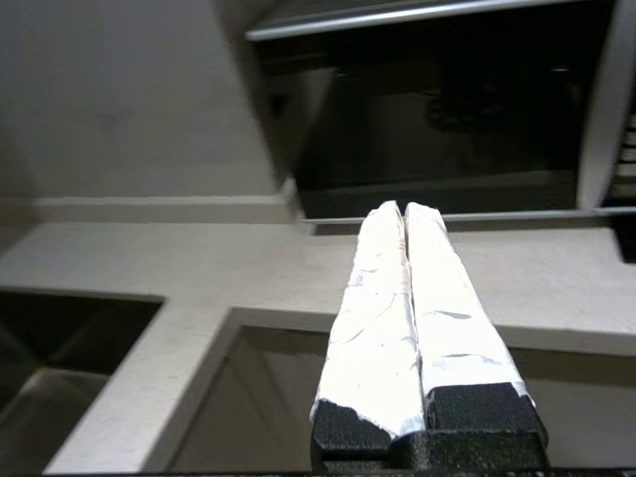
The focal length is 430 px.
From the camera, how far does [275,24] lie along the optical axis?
45.1 centimetres

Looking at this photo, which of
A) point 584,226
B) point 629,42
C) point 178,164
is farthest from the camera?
point 178,164

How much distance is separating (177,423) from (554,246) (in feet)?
1.566

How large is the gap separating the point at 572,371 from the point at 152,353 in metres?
0.494

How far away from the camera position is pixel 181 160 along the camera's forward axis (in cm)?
69.2

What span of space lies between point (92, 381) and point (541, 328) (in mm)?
773

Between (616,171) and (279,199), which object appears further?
(279,199)

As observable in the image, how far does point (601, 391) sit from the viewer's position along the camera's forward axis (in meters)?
0.459

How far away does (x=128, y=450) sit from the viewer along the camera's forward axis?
44.8 centimetres

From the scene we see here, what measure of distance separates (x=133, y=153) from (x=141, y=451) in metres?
0.455

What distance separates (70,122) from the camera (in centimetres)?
71.1

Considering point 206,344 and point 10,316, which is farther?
point 10,316

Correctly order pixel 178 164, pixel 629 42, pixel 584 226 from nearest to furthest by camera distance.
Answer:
1. pixel 629 42
2. pixel 584 226
3. pixel 178 164

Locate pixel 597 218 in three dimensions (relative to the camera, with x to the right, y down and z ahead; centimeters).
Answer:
(35.1, -2.5, 50.6)

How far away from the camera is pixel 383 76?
454 mm

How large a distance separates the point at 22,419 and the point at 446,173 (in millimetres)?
838

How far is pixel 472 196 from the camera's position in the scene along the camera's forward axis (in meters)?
0.520

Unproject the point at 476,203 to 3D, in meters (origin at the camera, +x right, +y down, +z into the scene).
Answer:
(0.201, -0.044, 0.526)

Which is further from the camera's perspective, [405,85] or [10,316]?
[10,316]

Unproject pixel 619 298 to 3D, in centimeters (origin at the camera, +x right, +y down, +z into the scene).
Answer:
(31.7, 6.3, 41.8)

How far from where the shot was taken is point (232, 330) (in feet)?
1.887

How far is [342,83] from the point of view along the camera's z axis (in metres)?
0.471

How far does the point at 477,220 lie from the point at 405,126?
16.3cm
